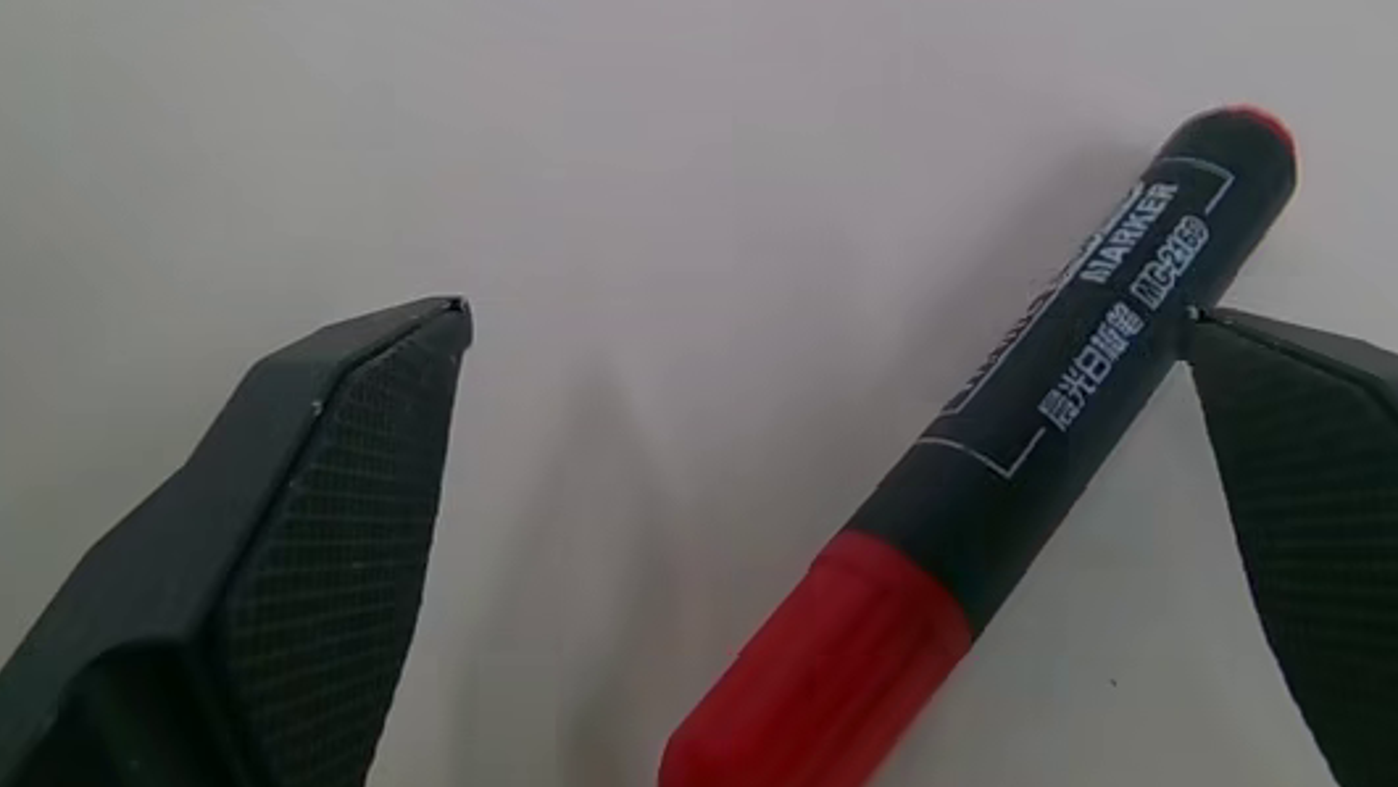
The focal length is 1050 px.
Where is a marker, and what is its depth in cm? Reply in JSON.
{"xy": [775, 751], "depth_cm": 9.2}
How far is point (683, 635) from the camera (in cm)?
11.1
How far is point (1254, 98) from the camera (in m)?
0.162
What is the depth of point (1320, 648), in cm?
7.6
